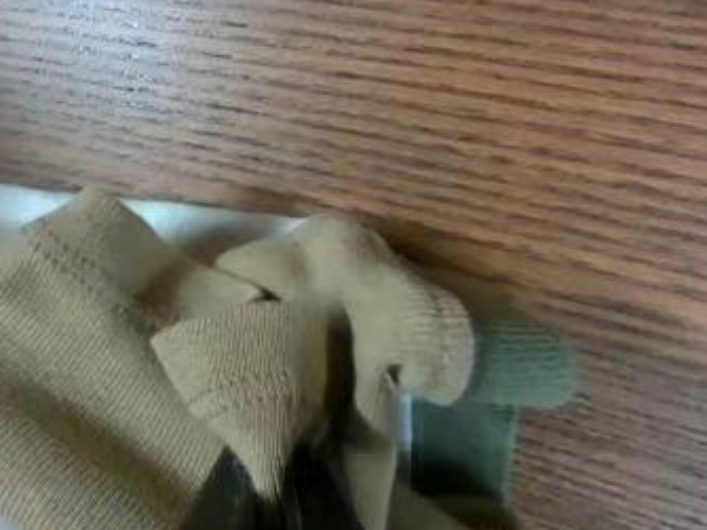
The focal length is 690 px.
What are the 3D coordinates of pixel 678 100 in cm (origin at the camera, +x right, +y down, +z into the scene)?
(4.9, -2.5, 10.7)

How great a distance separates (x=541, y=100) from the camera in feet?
0.364

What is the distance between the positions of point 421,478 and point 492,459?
0.50 inches

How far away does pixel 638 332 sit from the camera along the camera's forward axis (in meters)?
0.116

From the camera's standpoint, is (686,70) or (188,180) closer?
(686,70)

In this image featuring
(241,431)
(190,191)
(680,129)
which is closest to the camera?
(241,431)

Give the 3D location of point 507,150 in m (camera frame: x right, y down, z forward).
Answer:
(0.025, -0.019, 0.114)

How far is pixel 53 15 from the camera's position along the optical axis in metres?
0.126

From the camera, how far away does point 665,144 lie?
0.356 ft

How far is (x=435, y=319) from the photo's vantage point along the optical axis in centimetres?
10.1

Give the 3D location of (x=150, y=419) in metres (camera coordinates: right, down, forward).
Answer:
(-0.033, 0.025, 0.111)

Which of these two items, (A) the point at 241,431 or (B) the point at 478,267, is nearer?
(A) the point at 241,431

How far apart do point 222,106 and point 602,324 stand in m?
0.075

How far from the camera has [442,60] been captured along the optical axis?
0.113 metres

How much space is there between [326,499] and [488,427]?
0.053 metres

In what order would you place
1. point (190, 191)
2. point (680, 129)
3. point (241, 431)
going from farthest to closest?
point (190, 191)
point (680, 129)
point (241, 431)

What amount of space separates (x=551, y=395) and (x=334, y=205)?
0.159 ft

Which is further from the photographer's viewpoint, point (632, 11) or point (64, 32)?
point (64, 32)

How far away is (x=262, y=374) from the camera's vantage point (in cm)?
9.2

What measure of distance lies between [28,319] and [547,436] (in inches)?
3.59

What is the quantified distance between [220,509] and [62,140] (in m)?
0.091

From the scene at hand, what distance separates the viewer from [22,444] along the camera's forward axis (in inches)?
4.24

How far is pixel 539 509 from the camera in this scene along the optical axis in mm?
127
